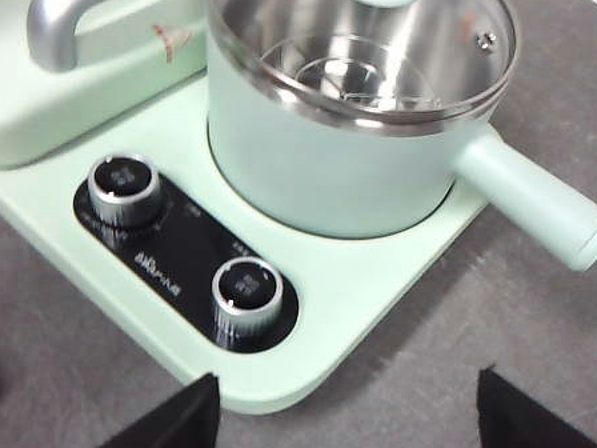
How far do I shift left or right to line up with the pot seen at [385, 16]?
right: 0.019 m
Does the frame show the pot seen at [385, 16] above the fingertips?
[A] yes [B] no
A
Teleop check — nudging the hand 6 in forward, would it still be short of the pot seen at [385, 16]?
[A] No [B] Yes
B
